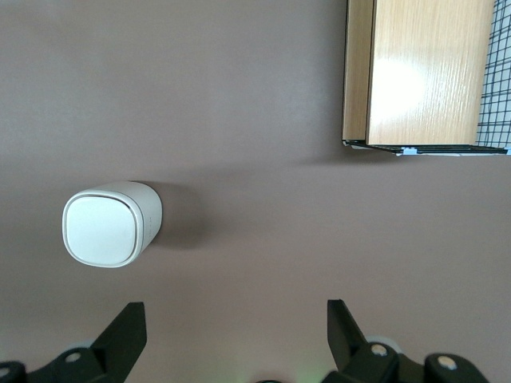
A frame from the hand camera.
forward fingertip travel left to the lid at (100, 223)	33 cm
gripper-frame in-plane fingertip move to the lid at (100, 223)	25 cm left and 4 cm down
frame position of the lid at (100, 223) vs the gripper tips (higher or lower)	higher
